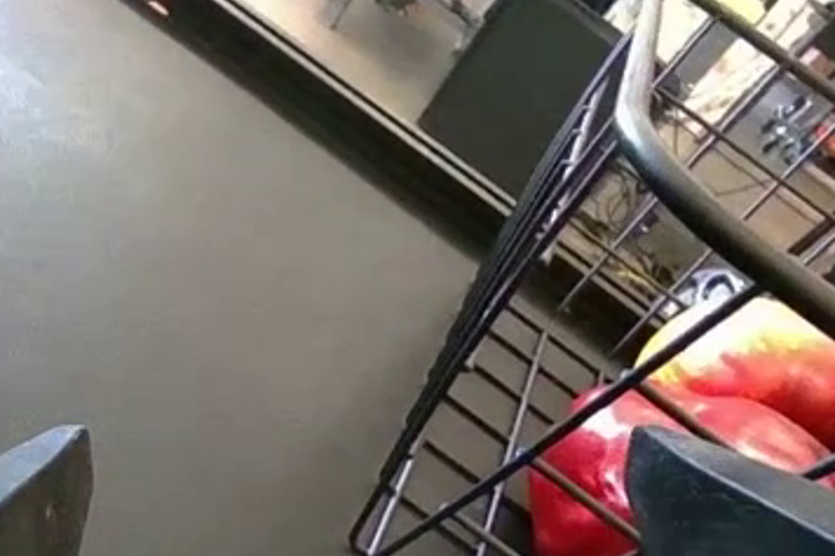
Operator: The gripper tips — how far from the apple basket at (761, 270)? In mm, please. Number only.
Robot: 55
